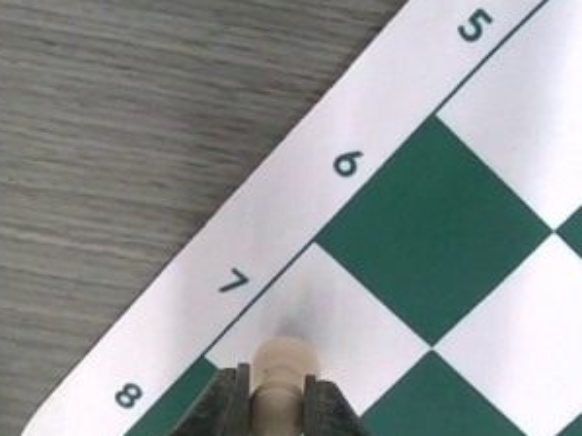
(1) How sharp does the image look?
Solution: It is slightly soft and grainy, but the main shapes are still clear.
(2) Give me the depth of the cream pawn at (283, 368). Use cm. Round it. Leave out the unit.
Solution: 15
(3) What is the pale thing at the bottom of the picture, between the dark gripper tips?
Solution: A cream game piece, likely a pawn
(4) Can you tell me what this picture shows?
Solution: A close-up from above of the edge of a green and white checkered board on a wood-grain surface, with a dark gripper at a pale, rounded piece.
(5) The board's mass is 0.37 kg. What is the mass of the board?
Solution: 0.37 kg
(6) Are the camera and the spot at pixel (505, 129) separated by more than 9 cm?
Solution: Yes
